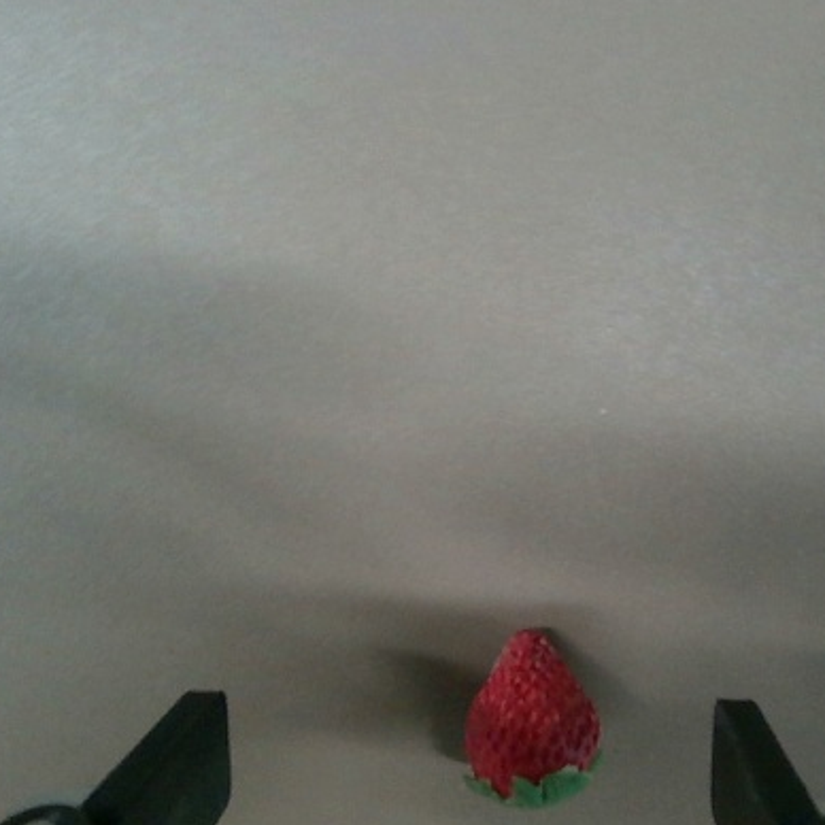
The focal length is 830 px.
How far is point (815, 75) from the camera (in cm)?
18.3
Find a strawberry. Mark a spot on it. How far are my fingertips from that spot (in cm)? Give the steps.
Where the fingertips would meet: at (471, 746), depth ≈ 16.4 cm
Strawberry: at (532, 728), depth ≈ 17.6 cm
Ahead = object depth - fingertip depth = 17.6 - 16.4 = 1.2 cm
Right of the fingertips ≈ 1.2 cm
Down from the fingertips ≈ 0.1 cm
Distance = √(ahead² + right² + down²) = √(1.2² + 1.2² + 0.1²) = 1.7 cm
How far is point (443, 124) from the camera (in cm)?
17.8
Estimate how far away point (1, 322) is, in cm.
17.6
